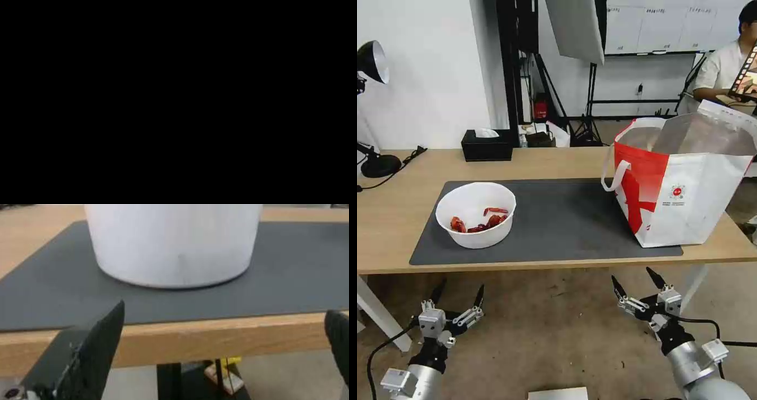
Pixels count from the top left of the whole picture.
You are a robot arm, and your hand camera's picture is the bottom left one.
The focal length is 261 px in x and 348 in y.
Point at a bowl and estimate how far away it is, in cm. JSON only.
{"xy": [171, 221], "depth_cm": 24.2}
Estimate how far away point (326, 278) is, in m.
0.34
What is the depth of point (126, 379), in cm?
100.3
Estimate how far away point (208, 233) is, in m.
0.26
